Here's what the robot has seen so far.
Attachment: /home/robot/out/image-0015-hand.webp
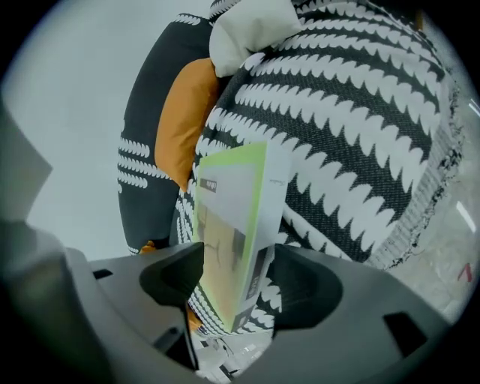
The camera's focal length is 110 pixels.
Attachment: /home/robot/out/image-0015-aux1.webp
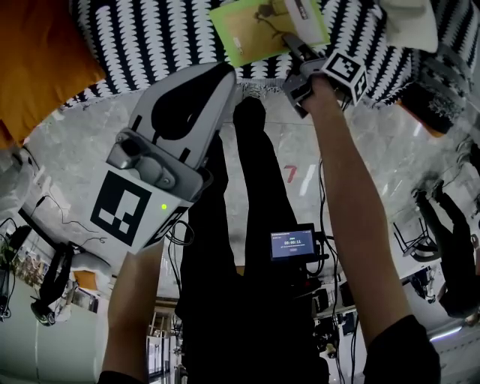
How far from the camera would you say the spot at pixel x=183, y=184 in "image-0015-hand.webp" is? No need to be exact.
301 mm.
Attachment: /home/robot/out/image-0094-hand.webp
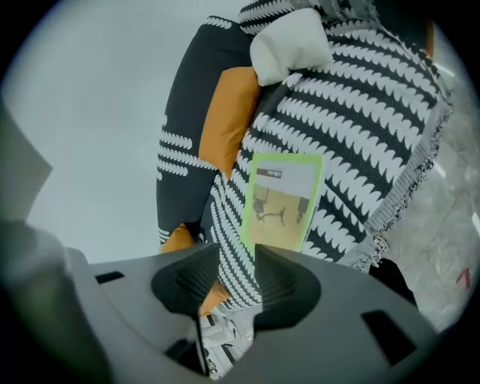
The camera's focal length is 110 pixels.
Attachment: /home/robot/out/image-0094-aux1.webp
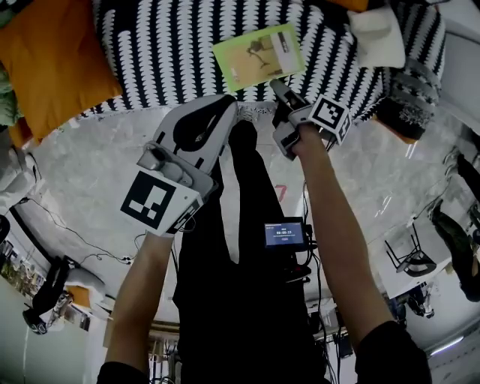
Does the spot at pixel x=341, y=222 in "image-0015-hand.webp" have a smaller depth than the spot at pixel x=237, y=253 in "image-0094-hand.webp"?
Yes.
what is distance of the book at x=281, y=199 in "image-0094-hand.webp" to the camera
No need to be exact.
249 mm.
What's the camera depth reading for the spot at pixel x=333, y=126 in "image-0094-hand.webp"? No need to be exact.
160 mm.
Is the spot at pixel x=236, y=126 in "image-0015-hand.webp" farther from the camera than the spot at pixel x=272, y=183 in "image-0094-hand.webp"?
No.
